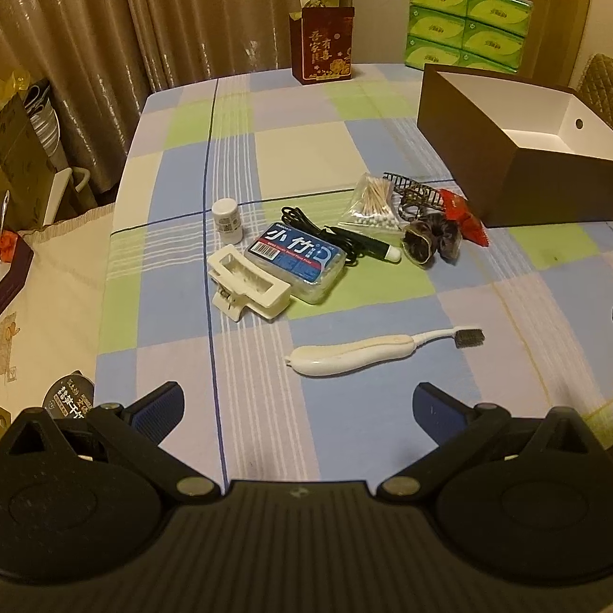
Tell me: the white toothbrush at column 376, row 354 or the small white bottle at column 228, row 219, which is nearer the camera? the white toothbrush
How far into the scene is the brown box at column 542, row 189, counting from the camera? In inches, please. 12.7 in
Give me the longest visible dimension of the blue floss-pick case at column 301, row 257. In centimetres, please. 8.7 cm
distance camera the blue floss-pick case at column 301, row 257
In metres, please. 0.319 m
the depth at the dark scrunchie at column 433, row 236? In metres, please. 0.324 m
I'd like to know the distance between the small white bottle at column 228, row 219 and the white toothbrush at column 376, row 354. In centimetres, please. 19.5 cm
